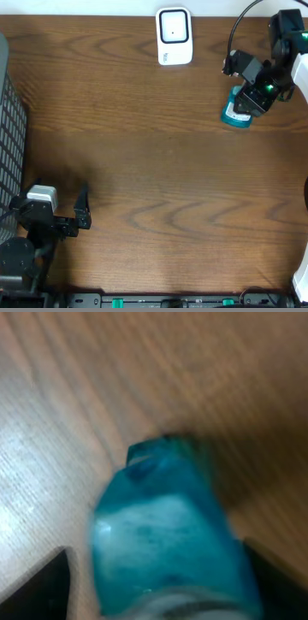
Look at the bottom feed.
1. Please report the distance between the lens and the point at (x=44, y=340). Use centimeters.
Estimated at 18.0 cm.
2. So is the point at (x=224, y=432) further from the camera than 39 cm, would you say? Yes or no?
no
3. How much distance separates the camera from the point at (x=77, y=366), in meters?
Roughly 0.181 m.
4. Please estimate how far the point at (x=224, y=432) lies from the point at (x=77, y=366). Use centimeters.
They're about 10.6 cm apart.
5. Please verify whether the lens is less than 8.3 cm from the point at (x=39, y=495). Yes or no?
no
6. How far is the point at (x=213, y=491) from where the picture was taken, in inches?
I'd estimate 7.5 in.
